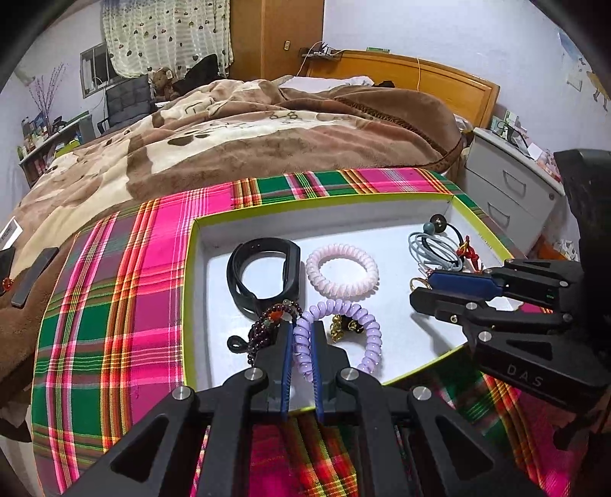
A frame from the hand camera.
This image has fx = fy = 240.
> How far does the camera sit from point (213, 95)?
89 centimeters
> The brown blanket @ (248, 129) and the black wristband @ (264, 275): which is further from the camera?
the brown blanket
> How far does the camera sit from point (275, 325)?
13 centimeters
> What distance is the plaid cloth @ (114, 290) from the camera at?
16 centimeters
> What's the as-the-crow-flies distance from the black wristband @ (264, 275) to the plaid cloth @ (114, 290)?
14 centimeters
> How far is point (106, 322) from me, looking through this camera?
14 centimeters
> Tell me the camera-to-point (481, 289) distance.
13 centimeters
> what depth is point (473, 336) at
9 centimeters
